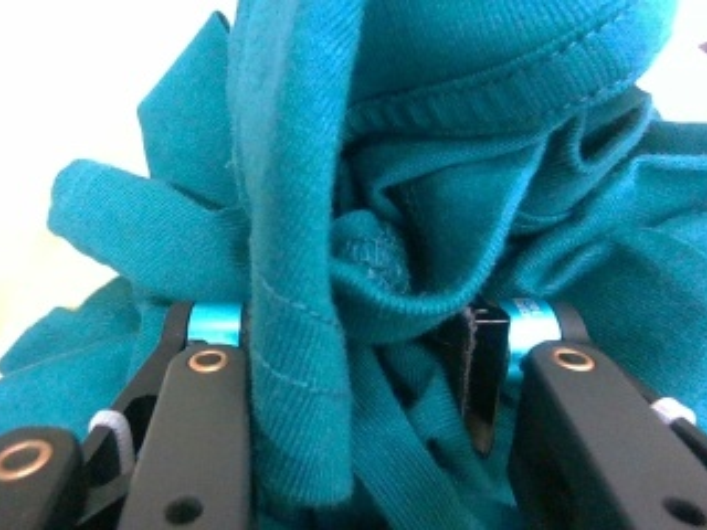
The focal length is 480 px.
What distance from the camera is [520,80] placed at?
6.6 cm

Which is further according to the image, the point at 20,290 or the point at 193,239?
the point at 20,290

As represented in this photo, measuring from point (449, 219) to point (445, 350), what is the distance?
0.080 feet

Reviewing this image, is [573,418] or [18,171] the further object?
[18,171]

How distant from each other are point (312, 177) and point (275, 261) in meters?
0.012

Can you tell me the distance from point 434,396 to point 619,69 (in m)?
0.057

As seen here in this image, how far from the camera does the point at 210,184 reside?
106 mm

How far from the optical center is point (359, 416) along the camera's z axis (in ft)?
0.263

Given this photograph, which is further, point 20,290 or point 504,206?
point 20,290

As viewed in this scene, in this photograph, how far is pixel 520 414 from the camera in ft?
0.259

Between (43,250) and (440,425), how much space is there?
5.41 inches

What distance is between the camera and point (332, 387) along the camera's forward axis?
63 millimetres

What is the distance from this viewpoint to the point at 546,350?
7.7cm

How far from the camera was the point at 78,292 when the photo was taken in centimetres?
14.5

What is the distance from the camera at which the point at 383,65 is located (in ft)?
0.229

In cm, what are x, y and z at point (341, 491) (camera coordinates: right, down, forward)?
(-0.2, 3.2, 6.7)

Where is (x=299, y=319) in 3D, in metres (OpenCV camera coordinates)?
(-0.007, 0.007, 0.062)
